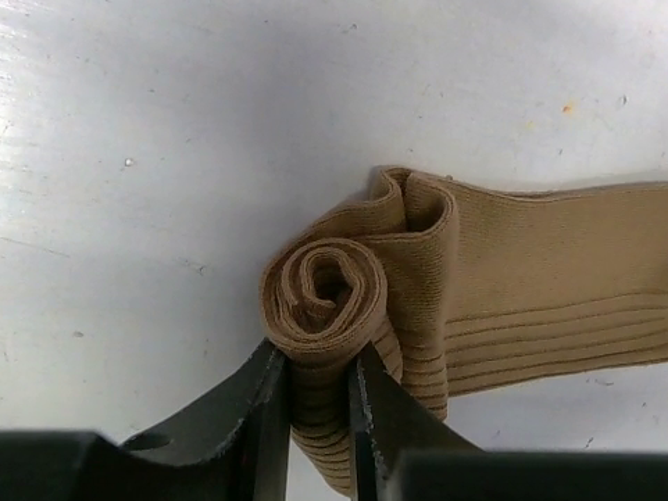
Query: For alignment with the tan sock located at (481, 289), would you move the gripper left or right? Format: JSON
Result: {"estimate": "right"}
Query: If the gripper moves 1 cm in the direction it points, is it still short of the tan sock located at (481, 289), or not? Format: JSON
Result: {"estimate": true}
